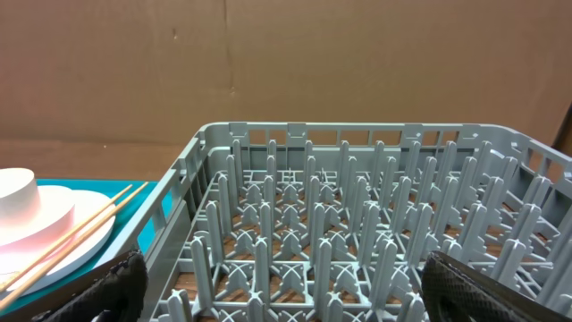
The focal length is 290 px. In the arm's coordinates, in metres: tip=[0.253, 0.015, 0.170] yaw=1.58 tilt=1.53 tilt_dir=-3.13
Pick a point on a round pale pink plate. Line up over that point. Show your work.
Round pale pink plate: pixel (16, 258)
Going straight down, the gripper lands: below the picture
Gap right in the picture: about -0.267 m
Gap up in the picture: about 0.141 m
Picture right, in the arm's axes = (cos(yaw), sin(yaw)) = (cos(1.58), sin(1.58)) = (-0.009, 1.000)
Picture up, in the arm's axes = (-sin(yaw), cos(yaw)) = (-1.000, -0.009)
Move = gap right * picture right + gap up * picture up = -0.267 * (-0.009, 1.000) + 0.141 * (-1.000, -0.009) = (-0.139, -0.268) m
Goal = tip + move = (0.253, 0.015) + (-0.139, -0.268) = (0.114, -0.253) m
Distance to move = sqrt((-0.139)^2 + (-0.268)^2) = 0.302 m
Already lined up (within 0.02 m)? 0.302 >= 0.02, so no
